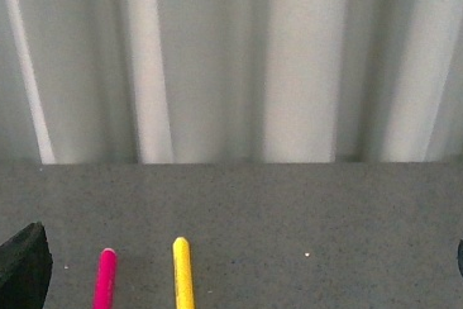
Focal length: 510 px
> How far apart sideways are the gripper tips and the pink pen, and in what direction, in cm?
Left by 10.1 cm.
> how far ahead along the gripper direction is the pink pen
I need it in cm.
Approx. 23.8 cm.
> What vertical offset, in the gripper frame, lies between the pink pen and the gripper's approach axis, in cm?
Down by 28.3 cm.
